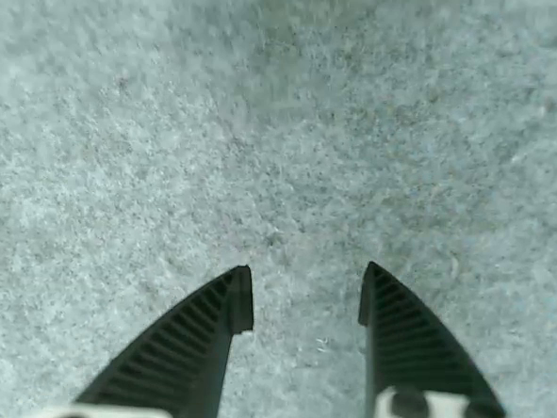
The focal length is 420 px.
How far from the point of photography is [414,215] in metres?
0.19

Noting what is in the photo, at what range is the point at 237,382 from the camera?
0.718 feet

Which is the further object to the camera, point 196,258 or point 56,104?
point 196,258

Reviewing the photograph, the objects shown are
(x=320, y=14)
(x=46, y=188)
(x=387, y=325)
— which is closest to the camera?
(x=387, y=325)

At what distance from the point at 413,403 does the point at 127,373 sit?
0.182ft

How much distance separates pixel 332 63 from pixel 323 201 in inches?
2.24

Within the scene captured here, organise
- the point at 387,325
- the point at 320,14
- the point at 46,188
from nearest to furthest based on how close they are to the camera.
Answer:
the point at 387,325 < the point at 320,14 < the point at 46,188

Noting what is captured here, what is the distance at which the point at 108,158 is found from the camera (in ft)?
0.58

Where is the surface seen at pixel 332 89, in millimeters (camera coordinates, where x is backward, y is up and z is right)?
(-169, 47, 21)

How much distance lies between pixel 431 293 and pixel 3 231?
7.72 inches

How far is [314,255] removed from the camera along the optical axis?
194mm

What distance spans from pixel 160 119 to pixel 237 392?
0.467 ft

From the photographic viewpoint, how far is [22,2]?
0.520ft

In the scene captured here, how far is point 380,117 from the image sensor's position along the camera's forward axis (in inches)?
6.80

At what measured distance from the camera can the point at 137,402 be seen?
0.261ft

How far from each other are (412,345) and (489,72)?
123 millimetres

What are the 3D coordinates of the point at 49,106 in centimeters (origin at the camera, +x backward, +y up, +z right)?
(-17.1, 4.1, -9.2)

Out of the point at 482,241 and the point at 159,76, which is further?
the point at 482,241

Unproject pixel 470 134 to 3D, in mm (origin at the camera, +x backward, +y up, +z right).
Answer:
(-175, 31, 79)

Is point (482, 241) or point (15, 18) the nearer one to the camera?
point (15, 18)

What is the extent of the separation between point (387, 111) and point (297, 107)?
3.7 cm

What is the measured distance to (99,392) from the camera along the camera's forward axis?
0.08 m

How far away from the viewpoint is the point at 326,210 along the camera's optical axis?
7.33 inches
